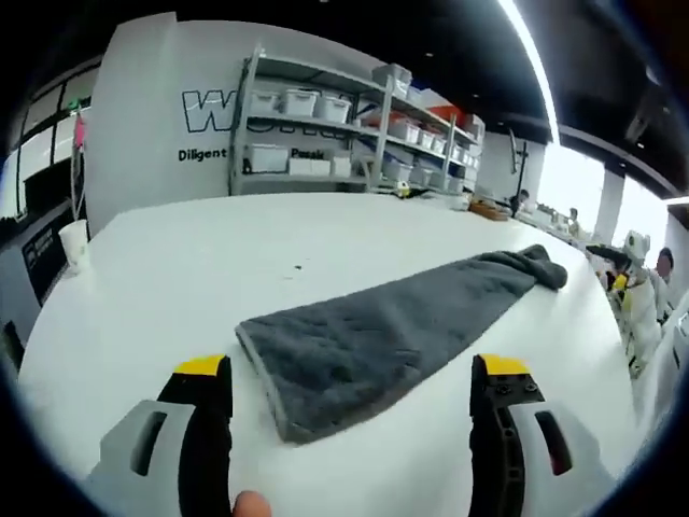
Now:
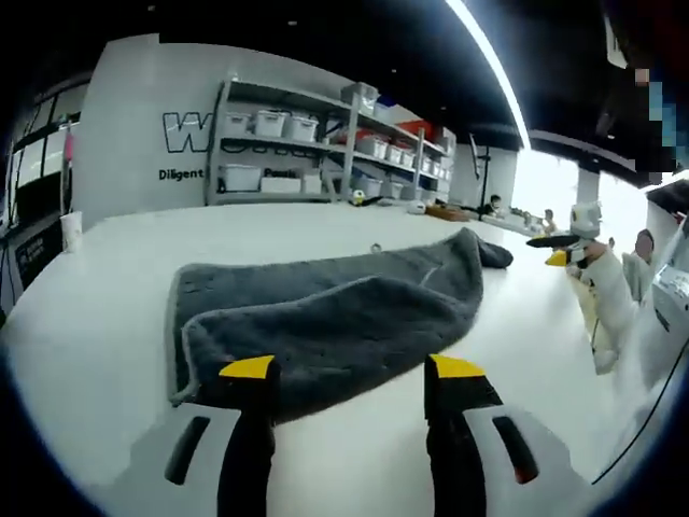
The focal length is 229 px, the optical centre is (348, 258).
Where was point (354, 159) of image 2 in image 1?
[386, 143]
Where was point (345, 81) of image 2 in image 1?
[376, 62]
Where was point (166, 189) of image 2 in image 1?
[186, 170]
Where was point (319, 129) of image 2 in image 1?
[350, 110]
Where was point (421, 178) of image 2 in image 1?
[450, 165]
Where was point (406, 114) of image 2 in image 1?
[437, 99]
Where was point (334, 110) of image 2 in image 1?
[366, 91]
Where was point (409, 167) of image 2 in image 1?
[440, 153]
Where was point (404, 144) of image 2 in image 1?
[434, 130]
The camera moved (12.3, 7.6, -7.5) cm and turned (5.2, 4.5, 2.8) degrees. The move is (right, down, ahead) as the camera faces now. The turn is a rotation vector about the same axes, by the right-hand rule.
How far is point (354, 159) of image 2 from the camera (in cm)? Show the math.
Same point in image 1: (386, 143)
Lens distortion: too large to triangulate
Estimated depth: about 338.4 cm
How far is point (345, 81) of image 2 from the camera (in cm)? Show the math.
Same point in image 1: (376, 62)
Lens distortion: too large to triangulate
Estimated depth: about 274.5 cm
